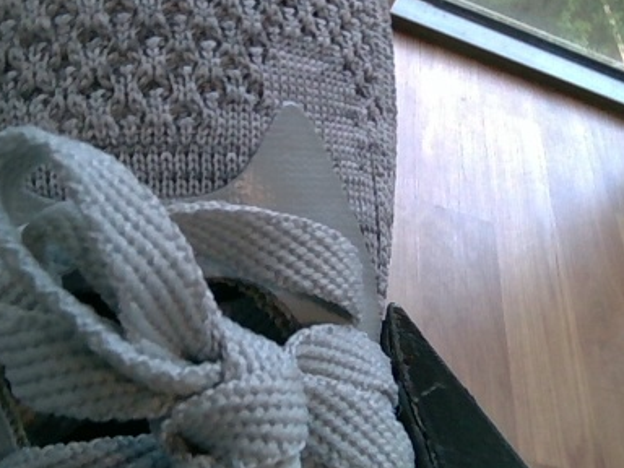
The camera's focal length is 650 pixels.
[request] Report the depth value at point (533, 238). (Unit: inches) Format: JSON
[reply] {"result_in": 33.3}
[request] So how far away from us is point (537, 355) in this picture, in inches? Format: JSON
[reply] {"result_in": 29.2}
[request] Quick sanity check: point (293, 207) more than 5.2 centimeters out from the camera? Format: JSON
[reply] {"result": true}
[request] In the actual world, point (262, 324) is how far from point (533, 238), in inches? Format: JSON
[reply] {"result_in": 32.4}
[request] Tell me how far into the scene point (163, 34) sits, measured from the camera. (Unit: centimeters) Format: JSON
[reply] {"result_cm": 8.2}
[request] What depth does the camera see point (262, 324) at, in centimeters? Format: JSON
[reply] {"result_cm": 7.6}
